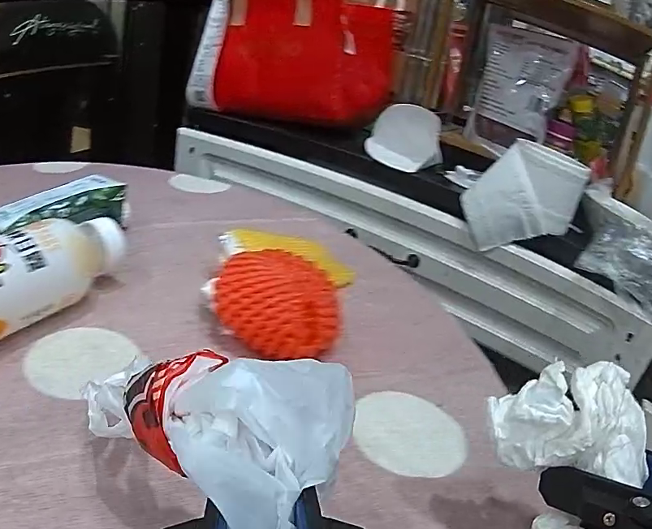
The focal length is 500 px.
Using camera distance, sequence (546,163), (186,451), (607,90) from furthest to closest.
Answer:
(607,90) → (546,163) → (186,451)

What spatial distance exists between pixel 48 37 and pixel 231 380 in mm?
1352

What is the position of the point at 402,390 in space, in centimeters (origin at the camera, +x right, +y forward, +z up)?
(4.8, 30.2, -7.7)

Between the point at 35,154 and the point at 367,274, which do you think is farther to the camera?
the point at 35,154

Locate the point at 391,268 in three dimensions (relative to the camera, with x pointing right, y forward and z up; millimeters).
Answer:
(60, 458, -3)

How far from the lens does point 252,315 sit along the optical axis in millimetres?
283

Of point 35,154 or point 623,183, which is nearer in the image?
point 623,183

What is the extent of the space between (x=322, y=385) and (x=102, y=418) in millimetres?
93

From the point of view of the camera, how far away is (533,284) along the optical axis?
598 millimetres

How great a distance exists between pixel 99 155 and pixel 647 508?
1.501 m

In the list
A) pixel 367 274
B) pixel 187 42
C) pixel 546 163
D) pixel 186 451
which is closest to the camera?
pixel 186 451

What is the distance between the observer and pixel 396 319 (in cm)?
37.8

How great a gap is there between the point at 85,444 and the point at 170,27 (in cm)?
119.7

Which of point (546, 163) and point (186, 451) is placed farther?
point (546, 163)

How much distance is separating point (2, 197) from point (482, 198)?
55.1 centimetres

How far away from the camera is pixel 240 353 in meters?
0.300

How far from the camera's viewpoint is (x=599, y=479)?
0.155 metres

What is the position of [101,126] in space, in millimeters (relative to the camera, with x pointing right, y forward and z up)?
(-629, 1317, 428)

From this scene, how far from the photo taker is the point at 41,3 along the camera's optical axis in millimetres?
1048

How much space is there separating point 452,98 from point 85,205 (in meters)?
0.766

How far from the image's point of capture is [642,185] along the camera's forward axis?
0.640 meters

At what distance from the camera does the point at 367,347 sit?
33.6 centimetres

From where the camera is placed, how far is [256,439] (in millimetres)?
112
